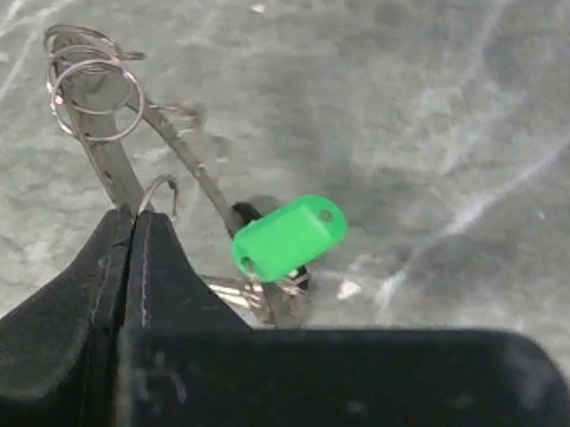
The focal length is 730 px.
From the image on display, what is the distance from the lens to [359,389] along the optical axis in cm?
3.4

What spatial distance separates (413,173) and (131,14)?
15.7 centimetres

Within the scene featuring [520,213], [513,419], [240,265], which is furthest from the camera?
[520,213]

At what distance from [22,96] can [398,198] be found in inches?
7.71

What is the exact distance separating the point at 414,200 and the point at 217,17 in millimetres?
124

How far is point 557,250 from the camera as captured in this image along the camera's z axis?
1.007ft

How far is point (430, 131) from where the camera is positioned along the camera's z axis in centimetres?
31.9

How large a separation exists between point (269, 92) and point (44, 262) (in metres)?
0.140

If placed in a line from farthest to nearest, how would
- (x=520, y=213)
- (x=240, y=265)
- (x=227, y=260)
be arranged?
(x=227, y=260) → (x=520, y=213) → (x=240, y=265)

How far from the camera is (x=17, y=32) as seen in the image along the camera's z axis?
14.38 inches

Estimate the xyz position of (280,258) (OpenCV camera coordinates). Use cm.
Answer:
(-0.2, 1.5, 25.8)

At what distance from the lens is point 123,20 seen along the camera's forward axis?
0.352 metres

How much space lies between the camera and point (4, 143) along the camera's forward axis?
14.29 inches

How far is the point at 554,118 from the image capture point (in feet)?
1.016

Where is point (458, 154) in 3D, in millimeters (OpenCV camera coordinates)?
(70, -25, 316)

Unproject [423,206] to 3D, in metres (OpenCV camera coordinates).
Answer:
(0.056, -0.004, 0.318)

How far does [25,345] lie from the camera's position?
77mm

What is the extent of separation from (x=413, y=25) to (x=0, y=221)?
0.730ft

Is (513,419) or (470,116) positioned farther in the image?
(470,116)

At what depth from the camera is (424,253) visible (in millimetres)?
317

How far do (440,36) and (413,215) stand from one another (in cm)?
7.8

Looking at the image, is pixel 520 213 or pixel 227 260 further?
pixel 227 260

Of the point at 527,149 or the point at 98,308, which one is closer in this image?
the point at 98,308
